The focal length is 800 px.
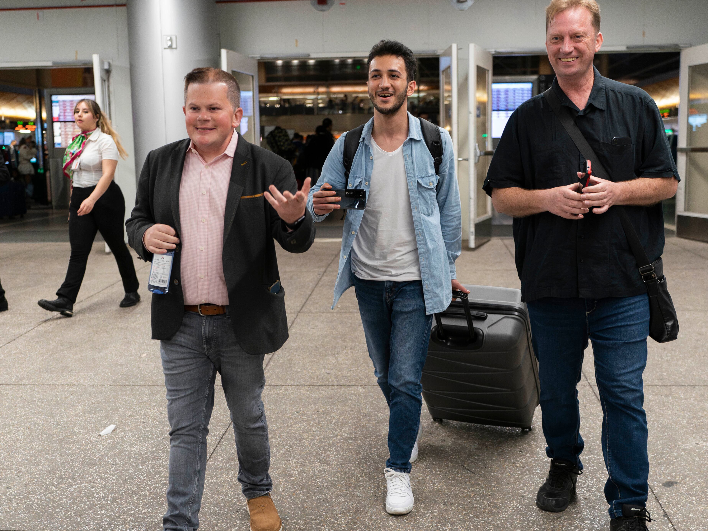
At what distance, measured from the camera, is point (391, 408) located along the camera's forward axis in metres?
3.15

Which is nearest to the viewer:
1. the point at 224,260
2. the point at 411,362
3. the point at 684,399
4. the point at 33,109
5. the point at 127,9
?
the point at 224,260

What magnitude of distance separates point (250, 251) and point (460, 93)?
8.79m

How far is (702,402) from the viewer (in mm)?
4224

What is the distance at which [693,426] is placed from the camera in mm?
3877

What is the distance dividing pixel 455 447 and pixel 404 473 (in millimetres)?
588

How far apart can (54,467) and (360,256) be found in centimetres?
168

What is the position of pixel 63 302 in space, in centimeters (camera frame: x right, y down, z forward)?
(-238, 30, 660)

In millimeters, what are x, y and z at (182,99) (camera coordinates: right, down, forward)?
(-2211, -2134, 10429)

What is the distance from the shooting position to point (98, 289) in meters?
7.91

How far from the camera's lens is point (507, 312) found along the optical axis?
356 centimetres

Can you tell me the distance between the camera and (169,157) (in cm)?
271

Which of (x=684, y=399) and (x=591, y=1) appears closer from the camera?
(x=591, y=1)

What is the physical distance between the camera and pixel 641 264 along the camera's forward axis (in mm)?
2646

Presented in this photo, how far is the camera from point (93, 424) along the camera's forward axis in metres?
4.08

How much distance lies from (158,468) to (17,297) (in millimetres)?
4677

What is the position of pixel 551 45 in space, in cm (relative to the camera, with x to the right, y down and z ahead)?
(66, -74, 272)

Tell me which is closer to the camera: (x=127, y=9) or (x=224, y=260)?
(x=224, y=260)

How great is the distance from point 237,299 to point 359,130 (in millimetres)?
977

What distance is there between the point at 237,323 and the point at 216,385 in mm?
2229

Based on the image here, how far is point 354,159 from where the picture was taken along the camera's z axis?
3189 millimetres

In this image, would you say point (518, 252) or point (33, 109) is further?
point (33, 109)

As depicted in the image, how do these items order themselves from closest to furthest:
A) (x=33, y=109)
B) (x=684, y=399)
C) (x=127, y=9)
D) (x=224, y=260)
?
(x=224, y=260) → (x=684, y=399) → (x=127, y=9) → (x=33, y=109)
